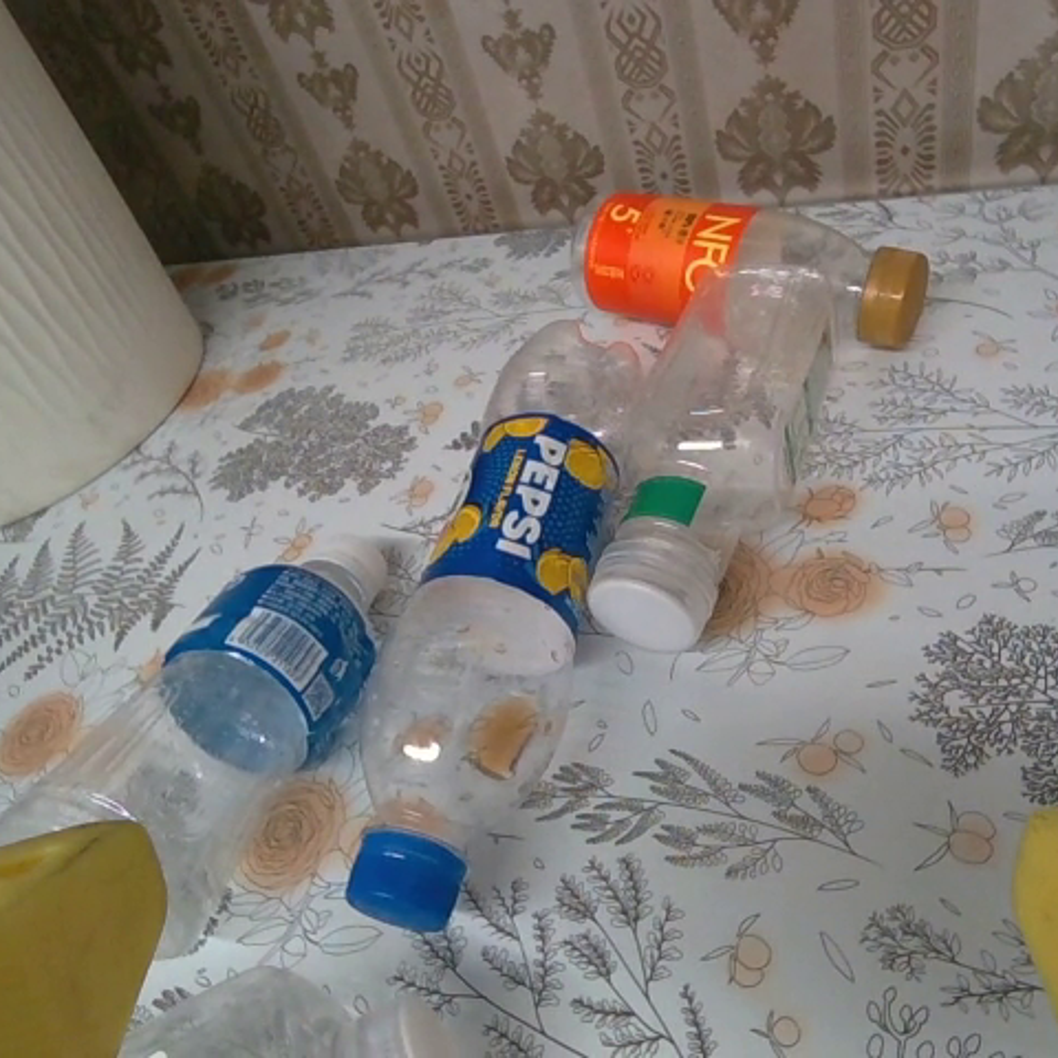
Q1. Ignore everything else; how wide is the blue-labelled bottle at (x=470, y=684)?
A1. 5.4 centimetres

Q2. Please give distance of the white cap at (x=358, y=556) from the blue-labelled bottle at (x=470, y=684).
A2. 12.2 centimetres

Q3. Need the closer of the white cap at (x=358, y=556) and the blue-labelled bottle at (x=470, y=684) to the camera.
A3. The blue-labelled bottle

